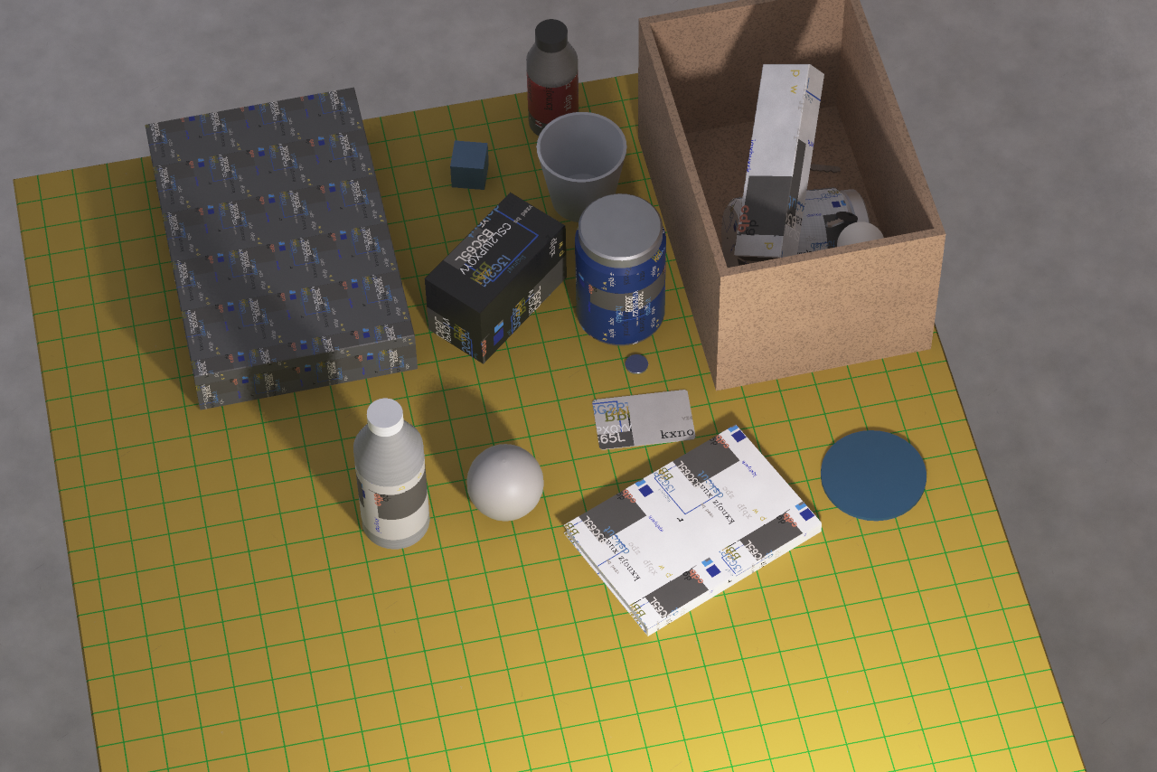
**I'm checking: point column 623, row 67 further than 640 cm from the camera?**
No.

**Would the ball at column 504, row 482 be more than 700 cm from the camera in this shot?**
No.

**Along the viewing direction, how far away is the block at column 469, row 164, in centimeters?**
Close to 309 cm.

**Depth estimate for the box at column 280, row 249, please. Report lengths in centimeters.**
I'd say 301 cm.

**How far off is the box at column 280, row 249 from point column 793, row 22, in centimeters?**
About 51 cm, straight-line.

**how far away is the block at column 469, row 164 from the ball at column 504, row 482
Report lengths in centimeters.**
I'd say 38 cm.

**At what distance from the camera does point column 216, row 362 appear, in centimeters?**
About 294 cm from the camera.

